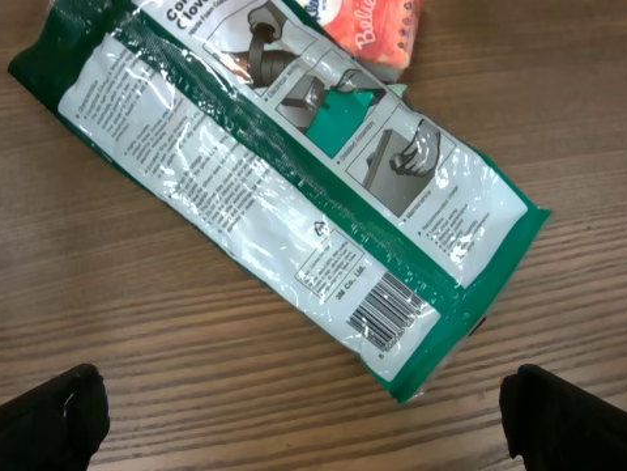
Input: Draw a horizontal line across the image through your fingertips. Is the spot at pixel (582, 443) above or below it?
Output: below
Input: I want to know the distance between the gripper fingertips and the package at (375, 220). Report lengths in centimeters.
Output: 14.1
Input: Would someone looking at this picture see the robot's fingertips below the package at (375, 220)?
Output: yes
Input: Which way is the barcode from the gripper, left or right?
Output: right
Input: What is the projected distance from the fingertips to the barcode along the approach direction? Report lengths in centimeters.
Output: 11.9
